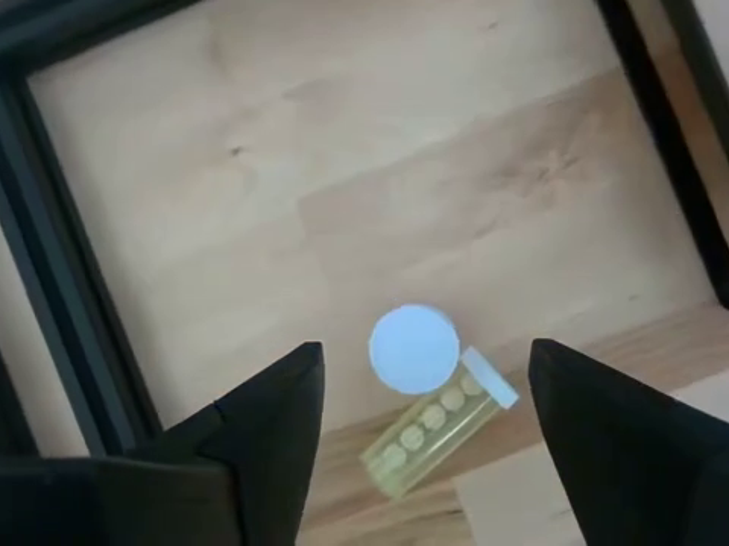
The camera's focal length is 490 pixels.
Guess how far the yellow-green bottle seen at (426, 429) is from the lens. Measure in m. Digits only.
0.193
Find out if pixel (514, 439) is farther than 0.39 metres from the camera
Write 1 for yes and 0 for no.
0
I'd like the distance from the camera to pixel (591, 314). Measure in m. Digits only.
0.198
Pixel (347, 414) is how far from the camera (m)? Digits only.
0.203
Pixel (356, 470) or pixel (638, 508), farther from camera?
pixel (356, 470)
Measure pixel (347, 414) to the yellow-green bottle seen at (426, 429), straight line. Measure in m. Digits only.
0.033
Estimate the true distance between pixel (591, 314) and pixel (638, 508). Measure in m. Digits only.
0.143
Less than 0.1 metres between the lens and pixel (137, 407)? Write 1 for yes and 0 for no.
0
